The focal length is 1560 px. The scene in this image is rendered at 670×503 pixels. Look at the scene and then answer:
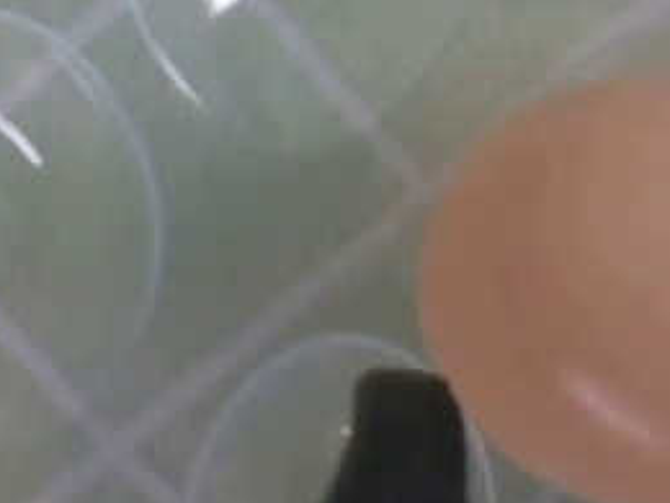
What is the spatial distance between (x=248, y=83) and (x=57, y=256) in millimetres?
30

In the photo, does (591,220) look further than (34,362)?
No

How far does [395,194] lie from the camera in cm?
18.2

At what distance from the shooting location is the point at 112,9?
175 mm

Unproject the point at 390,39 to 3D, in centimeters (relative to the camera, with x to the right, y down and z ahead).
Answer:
(0.6, -2.4, 17.7)

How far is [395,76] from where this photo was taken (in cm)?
17.8

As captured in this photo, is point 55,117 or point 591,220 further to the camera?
point 55,117

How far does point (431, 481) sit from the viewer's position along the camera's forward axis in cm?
9.6

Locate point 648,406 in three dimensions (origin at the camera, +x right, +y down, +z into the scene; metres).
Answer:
(0.030, 0.015, 0.150)

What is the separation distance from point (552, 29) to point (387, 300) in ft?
0.121

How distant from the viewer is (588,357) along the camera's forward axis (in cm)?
15.0

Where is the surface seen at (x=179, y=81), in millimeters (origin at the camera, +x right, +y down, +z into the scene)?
(-18, -19, 177)

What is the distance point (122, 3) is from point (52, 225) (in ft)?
0.089

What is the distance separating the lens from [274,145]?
0.180 m

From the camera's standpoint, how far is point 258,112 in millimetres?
179

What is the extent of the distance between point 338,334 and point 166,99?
0.113 ft

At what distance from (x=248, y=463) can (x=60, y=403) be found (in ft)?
0.077

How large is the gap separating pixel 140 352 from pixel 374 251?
0.099 feet

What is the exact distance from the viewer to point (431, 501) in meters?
0.093

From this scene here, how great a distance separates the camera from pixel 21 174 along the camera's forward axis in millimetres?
179
